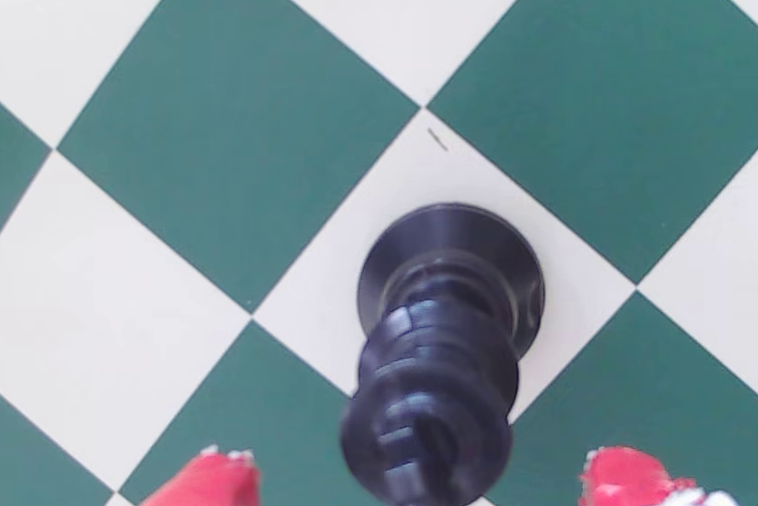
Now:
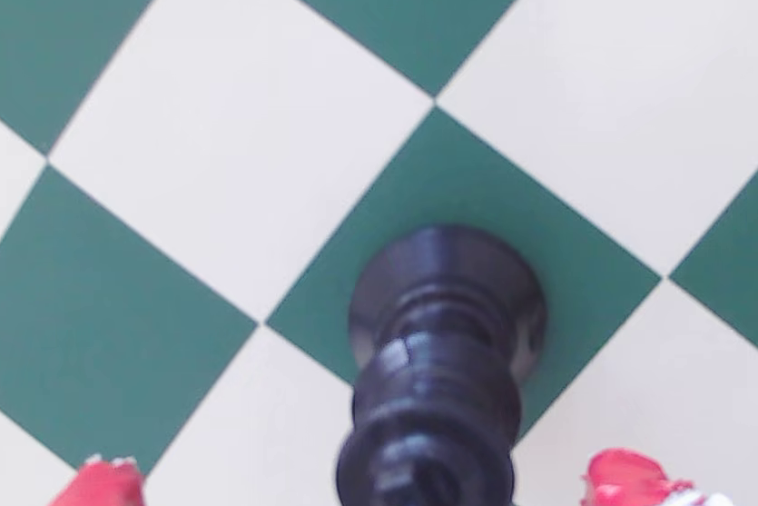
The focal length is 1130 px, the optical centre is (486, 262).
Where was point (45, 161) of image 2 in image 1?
[250, 317]
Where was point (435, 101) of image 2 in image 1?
[636, 286]
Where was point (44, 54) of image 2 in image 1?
[250, 213]
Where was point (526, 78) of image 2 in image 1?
[718, 270]
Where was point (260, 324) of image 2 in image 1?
hidden
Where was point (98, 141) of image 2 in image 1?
[305, 302]
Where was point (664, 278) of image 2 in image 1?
out of view
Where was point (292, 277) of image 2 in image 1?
hidden
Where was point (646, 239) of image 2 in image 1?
out of view
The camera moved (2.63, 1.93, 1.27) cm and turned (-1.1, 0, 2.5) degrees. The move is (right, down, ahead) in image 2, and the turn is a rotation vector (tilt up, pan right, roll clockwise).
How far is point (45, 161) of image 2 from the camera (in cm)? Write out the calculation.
Same point in image 1: (250, 317)
Lens distortion: too large to triangulate
Depth ≈ 13.9 cm
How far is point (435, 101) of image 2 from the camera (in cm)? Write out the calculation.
Same point in image 1: (636, 286)
Lens distortion: small
Corrected for the turn = (636, 286) rotated by (1.1, 0, -2.5) degrees = (636, 258)
Shift in x = 636 − 435 = 201 px
Pixels from centre = 636 − 486 = 150 px
Depth = (focal length × move right − pixels from centre × move ahead) / shift = (1130 × 2.63 − 150 × 1.27) / 201 = (2971.9 − 190.5) / 201 = 2781.4 / 201 = 13.8 cm
